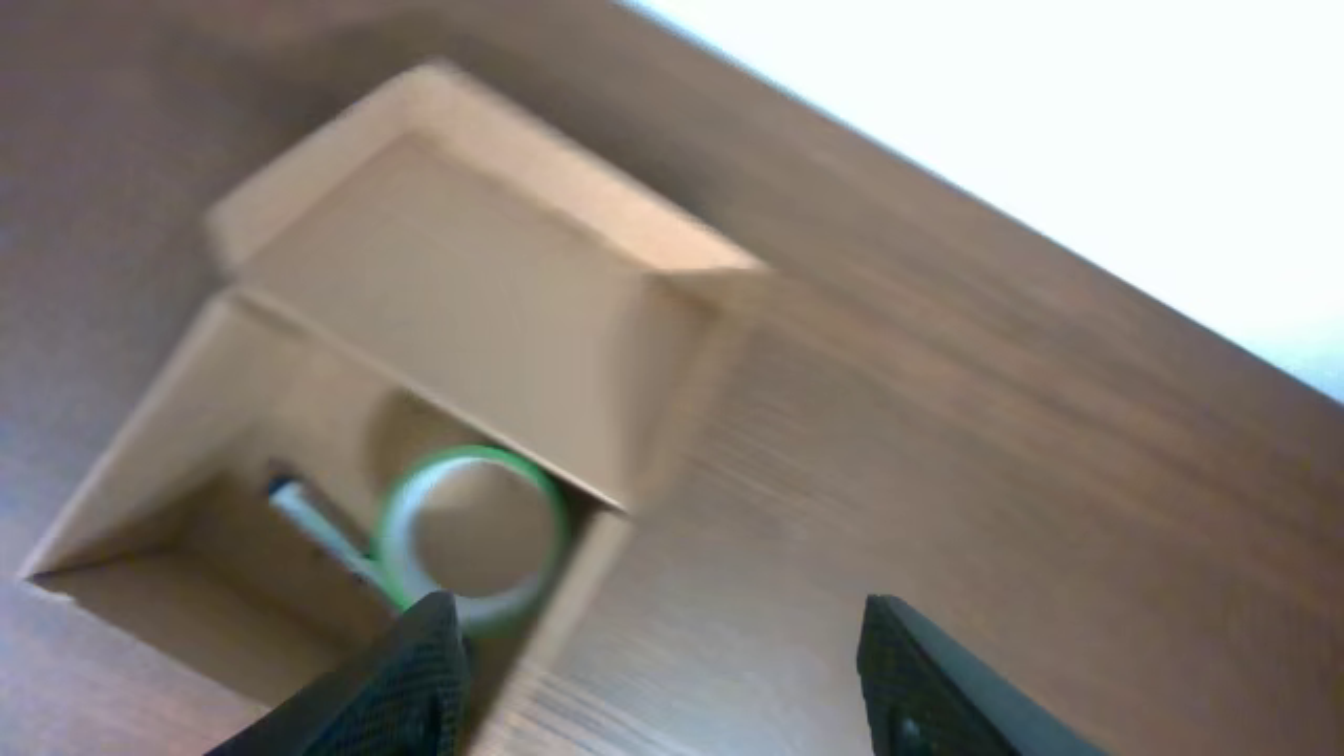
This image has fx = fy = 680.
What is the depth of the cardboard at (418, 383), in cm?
30.4
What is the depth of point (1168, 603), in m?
0.448
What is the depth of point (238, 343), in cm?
30.3
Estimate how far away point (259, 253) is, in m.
0.293
